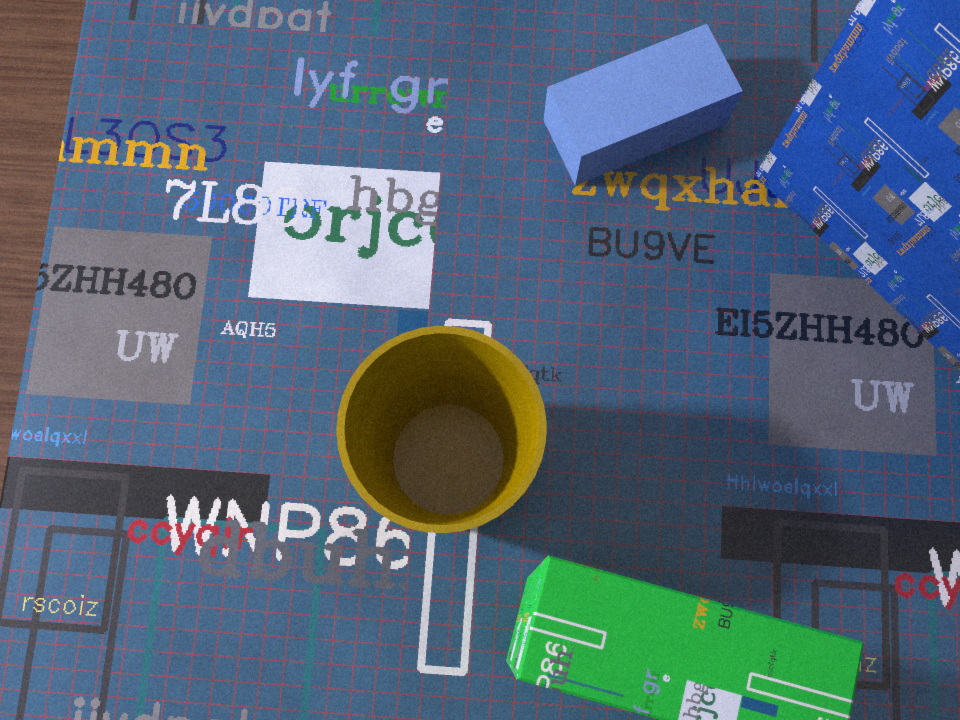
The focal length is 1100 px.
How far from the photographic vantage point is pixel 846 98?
0.43 metres

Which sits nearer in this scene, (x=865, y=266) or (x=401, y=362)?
(x=401, y=362)

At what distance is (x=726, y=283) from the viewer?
20.41 inches

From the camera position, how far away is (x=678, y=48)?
0.51 m

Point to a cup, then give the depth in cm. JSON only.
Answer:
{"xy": [441, 429], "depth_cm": 49.8}

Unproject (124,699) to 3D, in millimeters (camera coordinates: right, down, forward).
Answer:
(-154, 147, 475)

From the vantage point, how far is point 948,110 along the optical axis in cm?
38.5

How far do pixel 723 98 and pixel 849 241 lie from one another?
0.09m

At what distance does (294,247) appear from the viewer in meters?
0.52

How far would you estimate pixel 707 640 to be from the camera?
0.32m

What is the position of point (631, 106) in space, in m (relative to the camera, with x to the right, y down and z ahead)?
(0.069, -0.116, 0.502)

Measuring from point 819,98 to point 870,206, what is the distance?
0.185ft

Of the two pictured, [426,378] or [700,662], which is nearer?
[700,662]

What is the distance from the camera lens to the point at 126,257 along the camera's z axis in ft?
1.71

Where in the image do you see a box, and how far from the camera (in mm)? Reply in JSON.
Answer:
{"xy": [675, 651], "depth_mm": 320}

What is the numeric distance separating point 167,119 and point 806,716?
40.0 centimetres

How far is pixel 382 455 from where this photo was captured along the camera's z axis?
1.556ft

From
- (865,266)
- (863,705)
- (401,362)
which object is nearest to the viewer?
(401,362)

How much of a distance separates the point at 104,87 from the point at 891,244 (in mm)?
381
